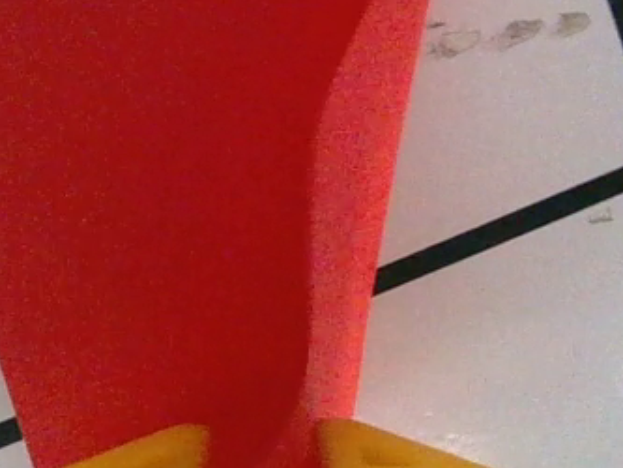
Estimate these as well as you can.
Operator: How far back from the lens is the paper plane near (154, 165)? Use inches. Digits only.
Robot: 4.0
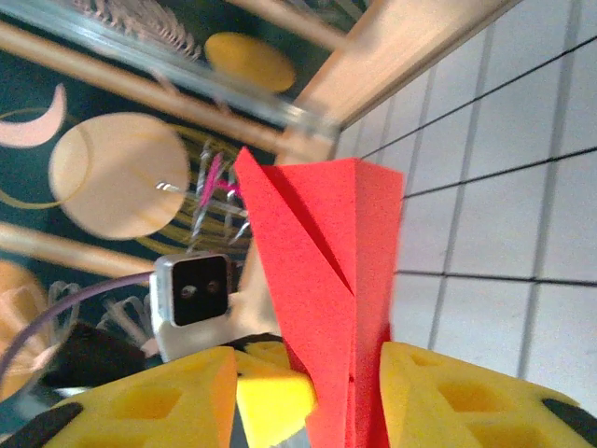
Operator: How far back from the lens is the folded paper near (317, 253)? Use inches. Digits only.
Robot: 6.6
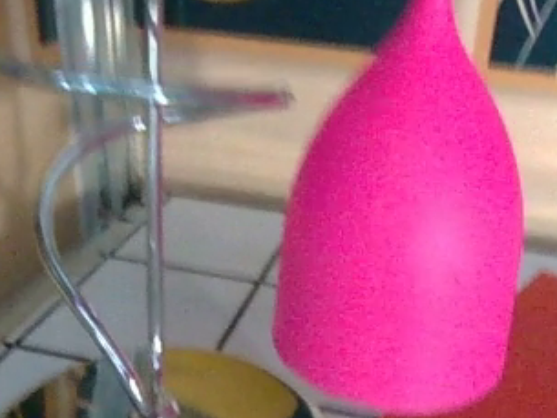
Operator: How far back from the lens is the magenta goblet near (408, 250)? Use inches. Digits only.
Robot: 8.0
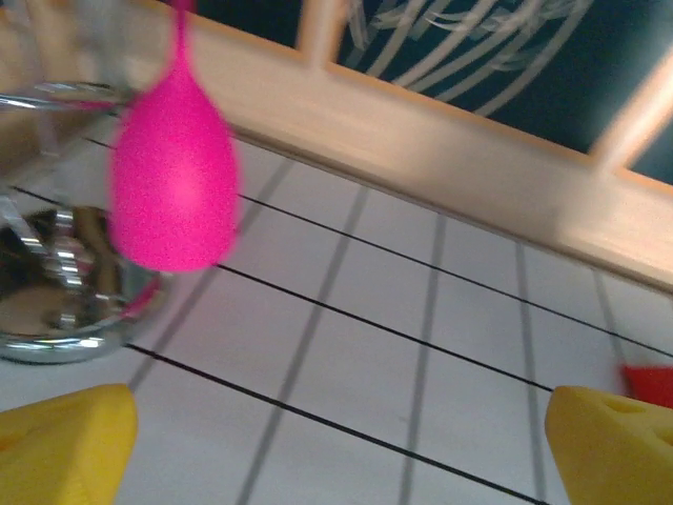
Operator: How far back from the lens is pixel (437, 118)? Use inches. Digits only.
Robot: 18.7
